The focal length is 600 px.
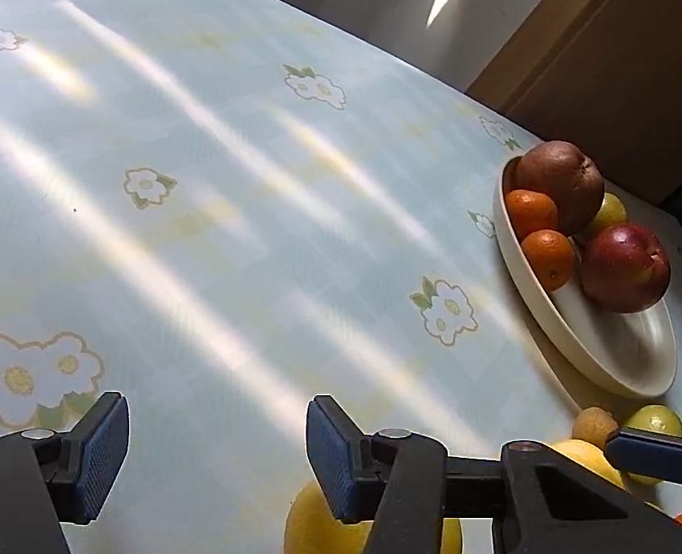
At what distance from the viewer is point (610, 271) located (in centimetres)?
35.7

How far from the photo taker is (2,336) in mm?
171

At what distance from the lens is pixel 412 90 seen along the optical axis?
1.471 ft

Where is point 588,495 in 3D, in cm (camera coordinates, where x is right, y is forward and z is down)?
(3.9, 8.2, 3.3)

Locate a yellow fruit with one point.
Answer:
(320, 533)

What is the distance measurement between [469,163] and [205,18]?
207mm

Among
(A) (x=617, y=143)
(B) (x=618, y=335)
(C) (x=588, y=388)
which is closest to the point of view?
(C) (x=588, y=388)

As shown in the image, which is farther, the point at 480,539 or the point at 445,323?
the point at 445,323

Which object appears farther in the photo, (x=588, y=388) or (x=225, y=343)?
(x=588, y=388)

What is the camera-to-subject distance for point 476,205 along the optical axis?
39.0 cm

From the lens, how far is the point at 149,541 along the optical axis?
163mm

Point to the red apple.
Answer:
(625, 268)

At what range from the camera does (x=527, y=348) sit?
0.333 meters

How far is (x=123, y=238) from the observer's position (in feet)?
0.724

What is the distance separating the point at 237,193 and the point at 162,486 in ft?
0.464

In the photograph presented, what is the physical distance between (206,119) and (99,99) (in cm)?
5.7

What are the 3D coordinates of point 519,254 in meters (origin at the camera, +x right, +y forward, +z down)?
(0.102, 0.332, -0.012)

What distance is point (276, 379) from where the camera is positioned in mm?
225

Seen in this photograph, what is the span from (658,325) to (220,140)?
0.347 m
